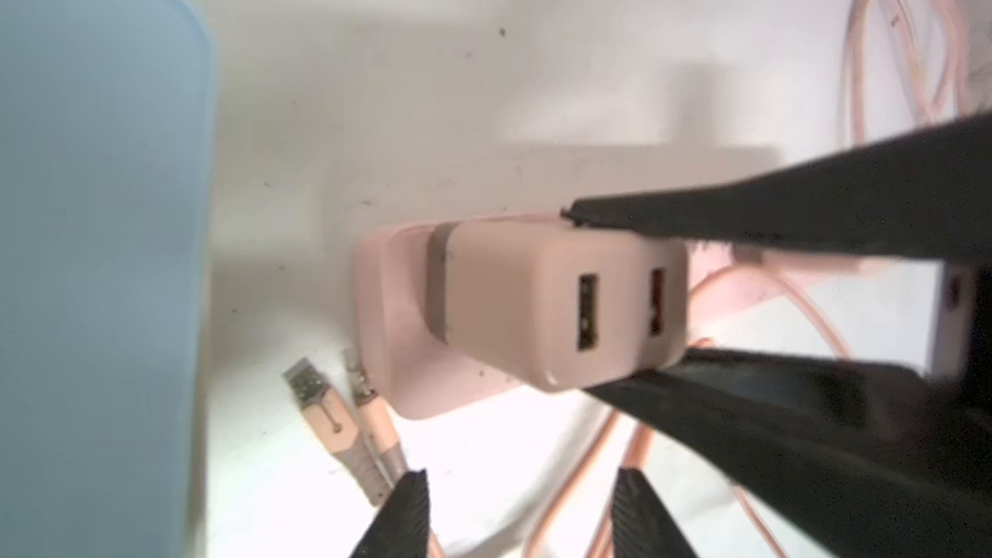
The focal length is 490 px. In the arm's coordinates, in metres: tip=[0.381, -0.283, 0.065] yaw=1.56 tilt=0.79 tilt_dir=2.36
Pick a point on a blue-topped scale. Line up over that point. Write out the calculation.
Blue-topped scale: at (6, 242)
Where the gripper would land: (410, 417)
Gap right in the picture ≈ -0.077 m
Gap up in the picture ≈ 0.045 m
Picture right, in the arm's axes = (cos(yaw), sin(yaw)) = (cos(1.56), sin(1.56)) = (0.011, 1.000)
Picture up, in the arm's axes = (-sin(yaw), cos(yaw)) = (-1.000, 0.011)
Move = gap right × picture right + gap up × picture up = -0.077 × (0.011, 1.000) + 0.045 × (-1.000, 0.011) = (-0.046, -0.077) m
Goal = tip + move = (0.381, -0.283) + (-0.046, -0.077) = (0.335, -0.360) m
Length of the move = √((-0.046)² + (-0.077)²) = 0.090 m
Lined up before moving (within 0.02 m)? 0.090 ≥ 0.02, so no
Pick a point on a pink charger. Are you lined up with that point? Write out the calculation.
Pink charger: at (550, 309)
Where the gripper would land: (410, 417)
Gap right in the picture ≈ -0.006 m, ignoring height (the point only appears right of the landing spot because of the viewpoint)
Gap up in the picture ≈ 0.035 m
Picture right, in the arm's axes = (cos(yaw), sin(yaw)) = (cos(1.56), sin(1.56)) = (0.011, 1.000)
Picture up, in the arm's axes = (-sin(yaw), cos(yaw)) = (-1.000, 0.011)
Move = gap right × picture right + gap up × picture up = -0.006 × (0.011, 1.000) + 0.035 × (-1.000, 0.011) = (-0.035, -0.006) m
Goal = tip + move = (0.381, -0.283) + (-0.035, -0.006) = (0.346, -0.289) m
Length of the move = √((-0.035)² + (-0.006)²) = 0.036 m
Lined up (within 0.02 m)? 0.036 ≥ 0.02, so no
